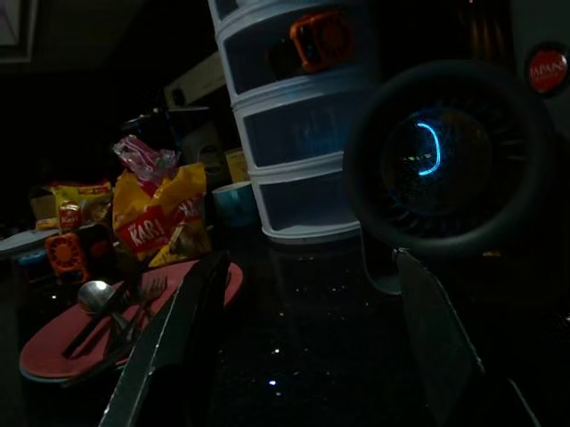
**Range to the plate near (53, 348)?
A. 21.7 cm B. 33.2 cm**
B. 33.2 cm

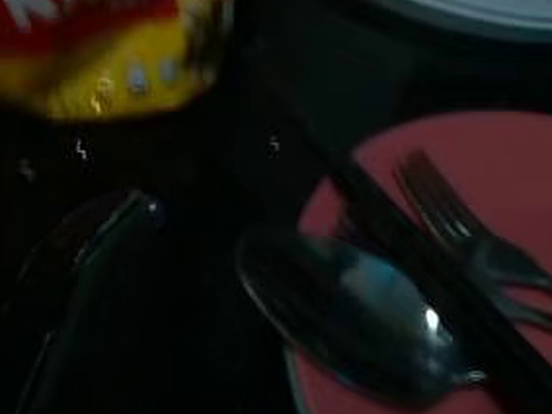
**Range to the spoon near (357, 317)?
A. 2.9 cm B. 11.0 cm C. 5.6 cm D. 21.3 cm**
D. 21.3 cm

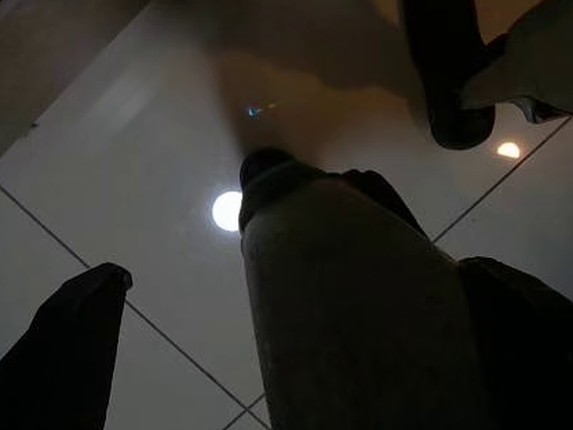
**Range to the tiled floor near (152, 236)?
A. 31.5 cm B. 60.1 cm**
B. 60.1 cm

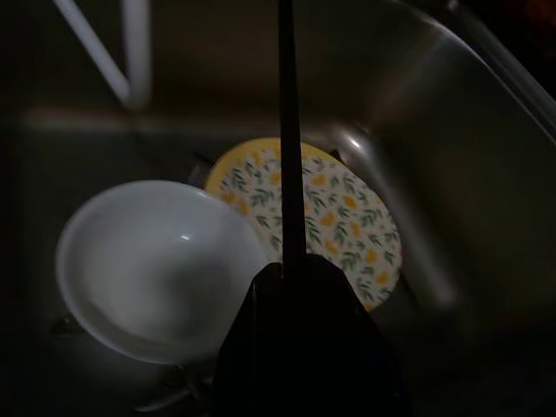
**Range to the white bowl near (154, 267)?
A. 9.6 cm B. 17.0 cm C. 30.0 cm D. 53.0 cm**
C. 30.0 cm

